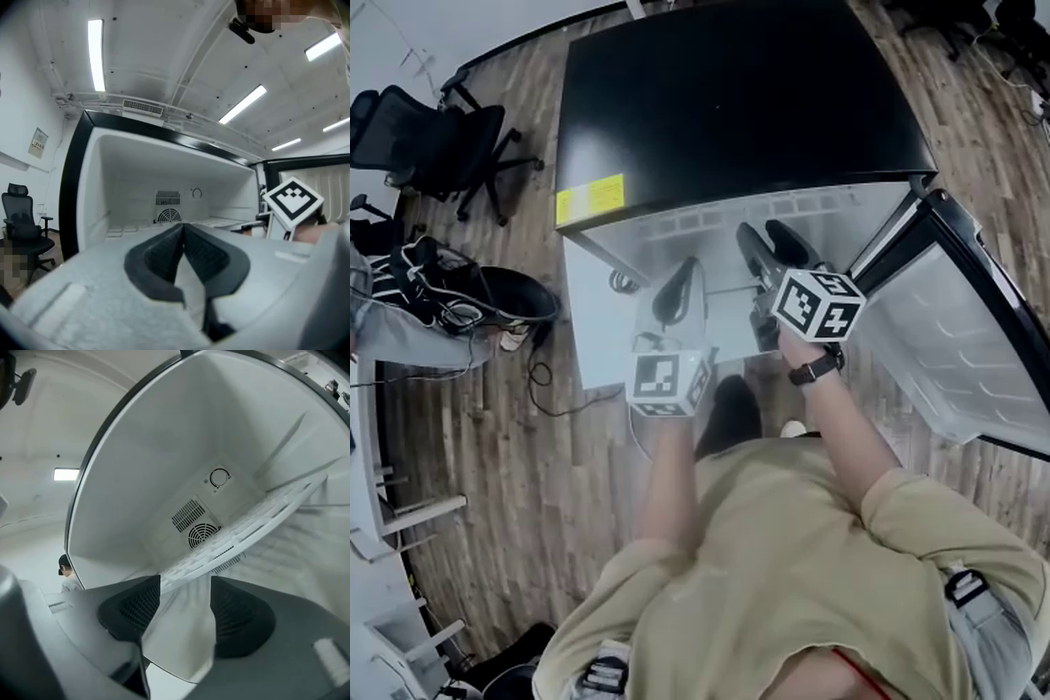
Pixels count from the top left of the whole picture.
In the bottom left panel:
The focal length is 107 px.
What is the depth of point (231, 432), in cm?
13.1
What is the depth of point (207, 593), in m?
0.270
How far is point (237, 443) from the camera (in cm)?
14.1
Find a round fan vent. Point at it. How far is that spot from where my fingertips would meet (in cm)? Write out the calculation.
Where the fingertips would meet: pixel (179, 576), depth ≈ 10.7 cm
Round fan vent: pixel (204, 534), depth ≈ 24.9 cm
Forward = object depth - fingertip depth = 24.9 - 10.7 = 14.2 cm
Right of the fingertips ≈ 4.8 cm
Down from the fingertips ≈ -3.4 cm
Straight-line distance = √(forward² + right² + down²) = √(14.2² + 4.8² + (-3.4)²) = 15.4 cm
